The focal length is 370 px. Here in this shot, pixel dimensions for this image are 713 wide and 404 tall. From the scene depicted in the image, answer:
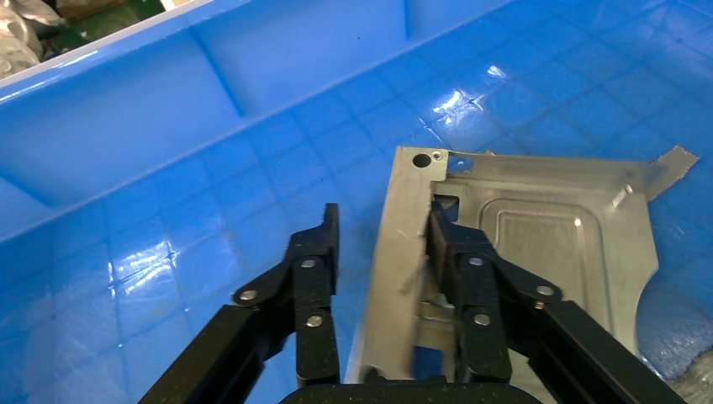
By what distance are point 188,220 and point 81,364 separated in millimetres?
111

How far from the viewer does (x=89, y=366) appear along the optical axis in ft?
0.736

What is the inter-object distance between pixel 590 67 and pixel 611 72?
1.6 centimetres

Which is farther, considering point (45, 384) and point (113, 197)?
point (113, 197)

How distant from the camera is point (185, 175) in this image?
0.996 feet

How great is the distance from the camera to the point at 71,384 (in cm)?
22.0

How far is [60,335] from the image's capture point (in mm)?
240

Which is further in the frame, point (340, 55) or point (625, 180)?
point (340, 55)

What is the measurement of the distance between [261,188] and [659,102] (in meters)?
0.299

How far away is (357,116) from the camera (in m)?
0.306

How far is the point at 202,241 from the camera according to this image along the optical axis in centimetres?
26.3

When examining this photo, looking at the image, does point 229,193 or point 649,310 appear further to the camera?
point 229,193

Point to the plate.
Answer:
[546, 226]

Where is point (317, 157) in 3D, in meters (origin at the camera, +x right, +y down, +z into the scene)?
(-0.031, -0.038, 0.288)

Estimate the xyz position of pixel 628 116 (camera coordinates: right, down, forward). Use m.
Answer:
(0.194, -0.065, 0.260)

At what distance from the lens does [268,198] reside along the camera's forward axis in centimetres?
27.4

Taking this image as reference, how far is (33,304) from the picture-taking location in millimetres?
257
